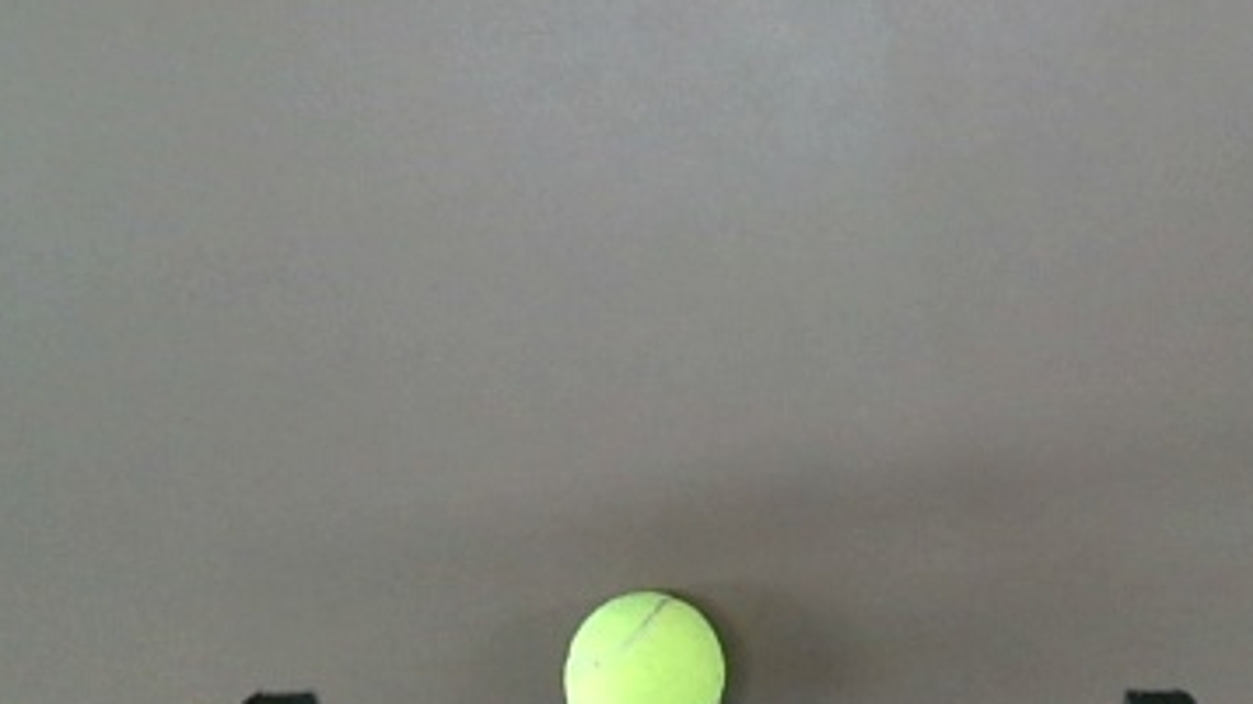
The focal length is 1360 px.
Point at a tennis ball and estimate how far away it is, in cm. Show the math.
Location: (642, 656)
Edge pixels: (565, 675), (722, 675)
Size in pixels = 722 − 565 = 157 px
Actual size ≈ 6.5 cm
Distance = focal length × actual size ÷ size in pixels = 1360 × 6.5 ÷ 157 = 56.3 cm
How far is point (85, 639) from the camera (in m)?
0.59
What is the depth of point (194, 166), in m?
0.58
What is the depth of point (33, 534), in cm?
58.7
